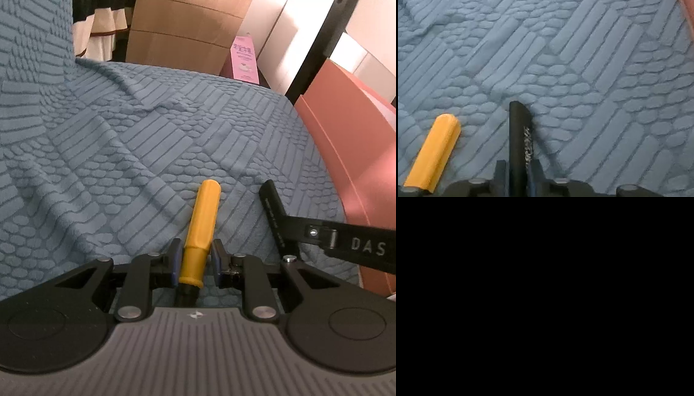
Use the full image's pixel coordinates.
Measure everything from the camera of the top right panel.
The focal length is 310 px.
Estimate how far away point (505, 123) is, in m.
0.216
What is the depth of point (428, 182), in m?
0.196
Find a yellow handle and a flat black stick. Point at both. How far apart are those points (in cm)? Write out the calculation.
Yellow handle: at (435, 152), depth ~ 20.4 cm
Flat black stick: at (520, 136), depth ~ 16.9 cm
Gap in the image plane ~ 5.9 cm
Depth gap = 20.4 - 16.9 = 3.5 cm
Total distance = sqrt(gap in the image plane**2 + depth gap**2) = sqrt(5.9**2 + 3.5**2) = 6.9 cm
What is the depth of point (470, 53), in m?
0.262
